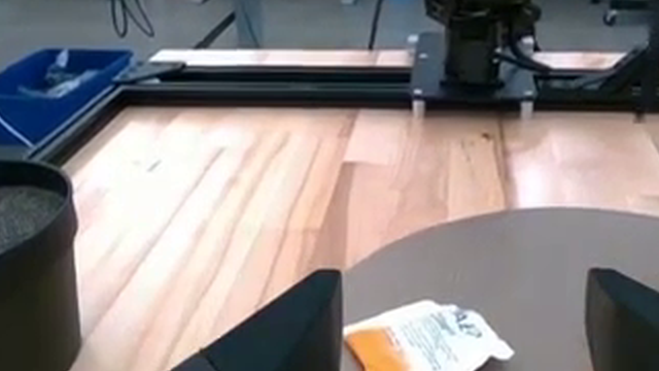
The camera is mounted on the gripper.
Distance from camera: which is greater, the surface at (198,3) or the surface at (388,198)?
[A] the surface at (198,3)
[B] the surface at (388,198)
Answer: [A] the surface at (198,3)
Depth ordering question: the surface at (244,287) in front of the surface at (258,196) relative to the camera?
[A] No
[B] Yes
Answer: [B] Yes
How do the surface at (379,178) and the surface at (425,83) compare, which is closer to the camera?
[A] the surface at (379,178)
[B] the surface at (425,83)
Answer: [A] the surface at (379,178)
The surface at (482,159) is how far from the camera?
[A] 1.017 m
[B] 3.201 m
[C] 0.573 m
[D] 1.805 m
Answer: [C] 0.573 m
